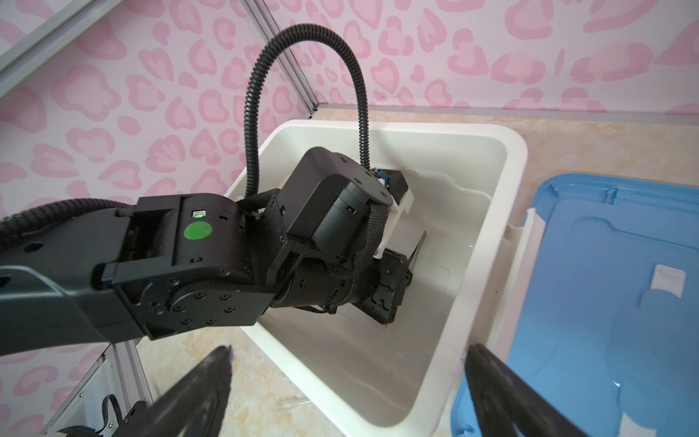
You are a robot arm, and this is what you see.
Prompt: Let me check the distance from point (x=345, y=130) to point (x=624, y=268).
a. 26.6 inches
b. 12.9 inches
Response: b

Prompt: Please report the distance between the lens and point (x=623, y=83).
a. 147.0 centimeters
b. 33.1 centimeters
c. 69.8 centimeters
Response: b

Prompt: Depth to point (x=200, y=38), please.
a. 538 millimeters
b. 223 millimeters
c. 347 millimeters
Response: a

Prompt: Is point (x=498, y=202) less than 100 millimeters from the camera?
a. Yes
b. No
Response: b

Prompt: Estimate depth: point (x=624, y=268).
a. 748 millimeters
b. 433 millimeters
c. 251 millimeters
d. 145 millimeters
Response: c

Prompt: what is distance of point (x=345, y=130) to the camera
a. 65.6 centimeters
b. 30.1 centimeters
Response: b

